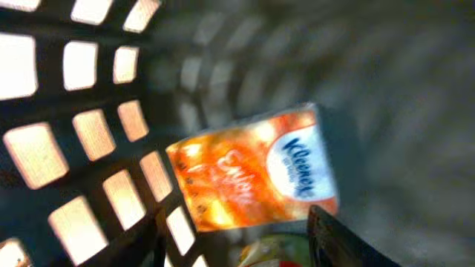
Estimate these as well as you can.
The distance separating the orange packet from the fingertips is 32 mm.
